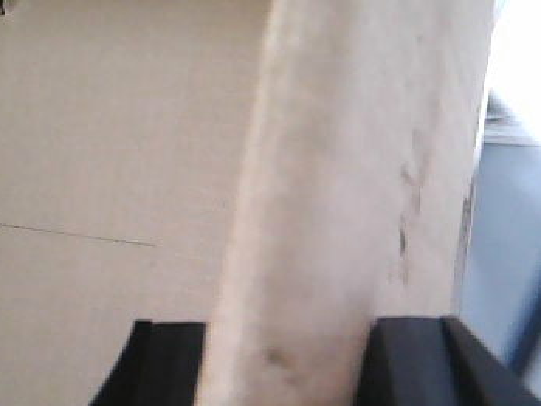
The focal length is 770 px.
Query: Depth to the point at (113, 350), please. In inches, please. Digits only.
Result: 14.0
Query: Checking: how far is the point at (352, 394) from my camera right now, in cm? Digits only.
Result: 10.1
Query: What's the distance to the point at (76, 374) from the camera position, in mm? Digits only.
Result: 359
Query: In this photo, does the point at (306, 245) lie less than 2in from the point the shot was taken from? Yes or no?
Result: no
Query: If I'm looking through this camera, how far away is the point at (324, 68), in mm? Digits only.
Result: 87
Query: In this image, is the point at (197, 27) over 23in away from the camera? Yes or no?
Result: no
